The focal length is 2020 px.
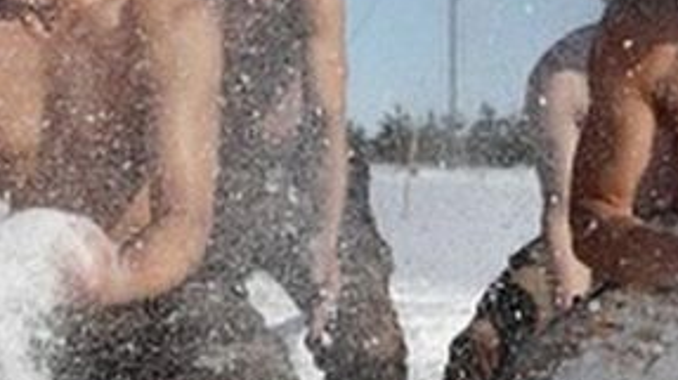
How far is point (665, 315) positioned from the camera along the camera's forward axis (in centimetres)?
347

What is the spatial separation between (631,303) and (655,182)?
0.42 m

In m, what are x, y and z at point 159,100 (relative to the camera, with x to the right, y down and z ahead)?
(-0.34, -0.17, 3.82)

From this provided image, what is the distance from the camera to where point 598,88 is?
373cm

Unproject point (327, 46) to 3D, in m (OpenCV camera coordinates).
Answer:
(-0.03, -0.39, 5.50)

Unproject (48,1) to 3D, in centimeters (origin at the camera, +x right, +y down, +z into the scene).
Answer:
(-57, -37, 399)

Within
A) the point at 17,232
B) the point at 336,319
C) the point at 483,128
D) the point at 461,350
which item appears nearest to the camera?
the point at 17,232

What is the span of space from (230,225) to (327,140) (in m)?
0.44

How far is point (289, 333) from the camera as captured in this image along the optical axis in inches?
264

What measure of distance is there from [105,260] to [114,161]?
37cm

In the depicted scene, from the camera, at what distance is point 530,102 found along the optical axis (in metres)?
5.31

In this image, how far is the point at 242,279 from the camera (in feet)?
15.2

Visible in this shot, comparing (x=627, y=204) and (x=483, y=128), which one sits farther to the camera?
(x=483, y=128)

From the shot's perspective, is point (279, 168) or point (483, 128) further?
point (483, 128)

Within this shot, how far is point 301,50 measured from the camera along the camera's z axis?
5516 millimetres

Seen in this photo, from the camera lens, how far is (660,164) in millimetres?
3871

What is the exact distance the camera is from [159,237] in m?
3.73

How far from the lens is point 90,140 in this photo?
3.97 meters

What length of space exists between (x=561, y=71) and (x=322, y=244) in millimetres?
767

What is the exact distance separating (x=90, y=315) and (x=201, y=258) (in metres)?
0.29

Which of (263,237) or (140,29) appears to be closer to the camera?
(140,29)

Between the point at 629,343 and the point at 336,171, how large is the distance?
2.02 metres

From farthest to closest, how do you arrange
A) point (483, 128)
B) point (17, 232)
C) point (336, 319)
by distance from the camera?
1. point (483, 128)
2. point (336, 319)
3. point (17, 232)
